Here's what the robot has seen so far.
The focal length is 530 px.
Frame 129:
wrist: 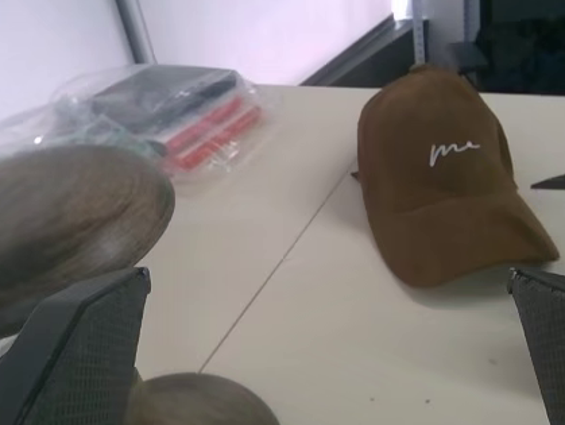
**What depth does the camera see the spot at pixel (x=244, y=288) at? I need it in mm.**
roughly 446 millimetres

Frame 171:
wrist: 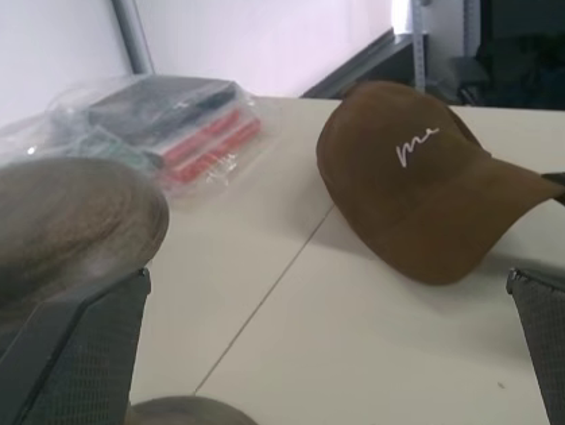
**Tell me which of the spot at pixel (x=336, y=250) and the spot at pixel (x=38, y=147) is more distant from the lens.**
the spot at pixel (x=38, y=147)

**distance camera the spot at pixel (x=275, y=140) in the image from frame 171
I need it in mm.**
roughly 678 millimetres

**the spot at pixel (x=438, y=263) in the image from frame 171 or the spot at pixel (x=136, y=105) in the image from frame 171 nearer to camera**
the spot at pixel (x=438, y=263) in the image from frame 171

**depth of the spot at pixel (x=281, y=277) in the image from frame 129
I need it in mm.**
roughly 451 millimetres

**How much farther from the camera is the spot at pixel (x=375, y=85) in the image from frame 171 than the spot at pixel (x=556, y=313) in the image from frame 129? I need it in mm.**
418 millimetres

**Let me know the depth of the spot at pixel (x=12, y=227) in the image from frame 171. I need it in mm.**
roughly 169 millimetres

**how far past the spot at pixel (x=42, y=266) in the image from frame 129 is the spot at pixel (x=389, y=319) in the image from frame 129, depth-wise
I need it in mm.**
roughly 225 millimetres

